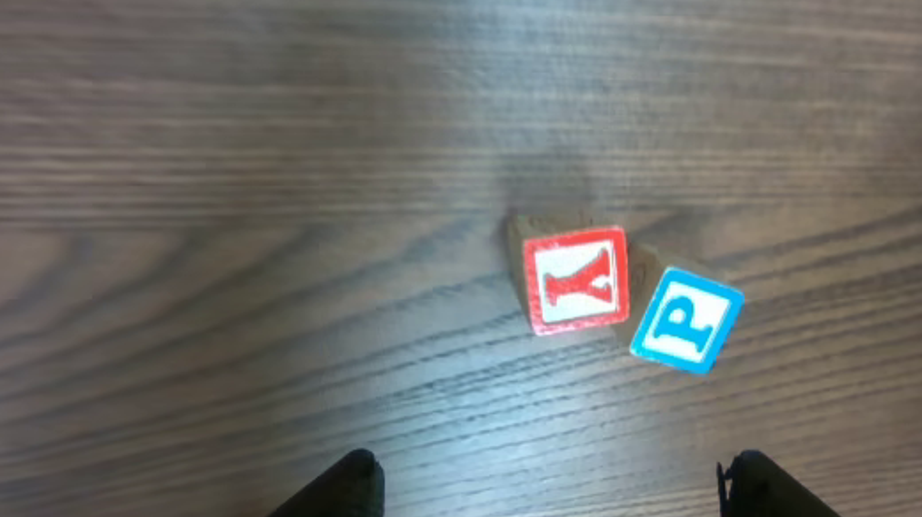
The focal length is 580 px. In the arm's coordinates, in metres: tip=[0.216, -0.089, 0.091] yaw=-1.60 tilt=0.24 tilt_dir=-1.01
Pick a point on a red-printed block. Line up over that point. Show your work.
Red-printed block: at (575, 262)
Where the gripper would land: (481, 282)
Error right in the picture ≈ 0.024 m
Error up in the picture ≈ 0.015 m
Picture right, in the arm's axes = (cos(yaw), sin(yaw)) = (cos(-1.60), sin(-1.60)) = (-0.029, -1.000)
Picture up, in the arm's axes = (-sin(yaw), cos(yaw)) = (1.000, -0.029)
Move = error right × picture right + error up × picture up = 0.024 × (-0.029, -1.000) + 0.015 × (1.000, -0.029) = (0.014, -0.024) m
Goal = tip + move = (0.216, -0.089) + (0.014, -0.024) = (0.230, -0.113) m
Length of the move = √(0.014² + (-0.024)²) = 0.028 m
Lined up already (within 0.02 m)? 0.028 ≥ 0.02, so no
